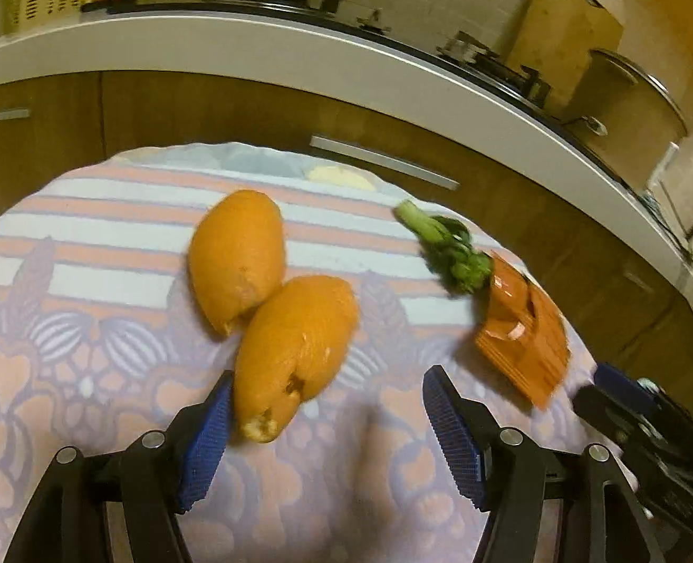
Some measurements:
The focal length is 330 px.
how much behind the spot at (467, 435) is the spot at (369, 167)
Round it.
approx. 21 cm
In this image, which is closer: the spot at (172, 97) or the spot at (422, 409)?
the spot at (422, 409)
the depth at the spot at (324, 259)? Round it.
approx. 19 cm
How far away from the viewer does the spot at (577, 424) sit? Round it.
approx. 17 cm
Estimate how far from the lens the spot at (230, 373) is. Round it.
approx. 11 cm
